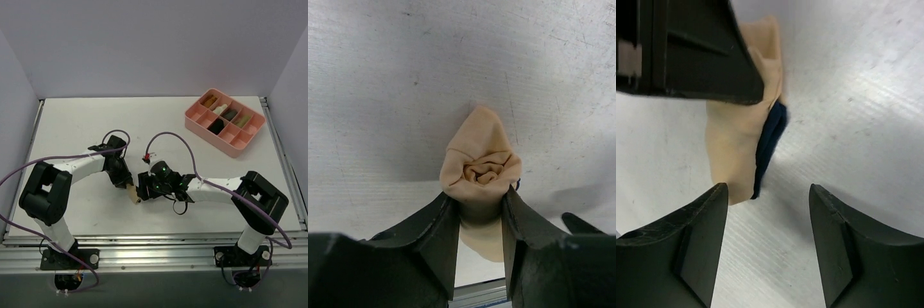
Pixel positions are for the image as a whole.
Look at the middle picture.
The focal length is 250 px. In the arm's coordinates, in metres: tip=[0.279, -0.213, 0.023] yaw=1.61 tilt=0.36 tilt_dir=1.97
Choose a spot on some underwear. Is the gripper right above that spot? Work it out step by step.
Underwear: at (481, 170)
Spot straight below the gripper: (482, 185)
Error right in the image ~ -0.001 m
Error up in the image ~ 0.018 m
Image right, in the arm's axes = (cos(yaw), sin(yaw)) = (cos(1.61), sin(1.61)) = (-0.039, 0.999)
Image up, in the arm's axes = (-sin(yaw), cos(yaw)) = (-0.999, -0.039)
Move = error right * image right + error up * image up = -0.001 * (-0.039, 0.999) + 0.018 * (-0.999, -0.039) = (-0.018, -0.002) m
Target = tip + move = (0.279, -0.213) + (-0.018, -0.002) = (0.261, -0.215) m
Length of the move = sqrt((-0.018)**2 + (-0.002)**2) = 0.018 m
Lined up (within 0.02 m)? 0.018 < 0.02, so yes
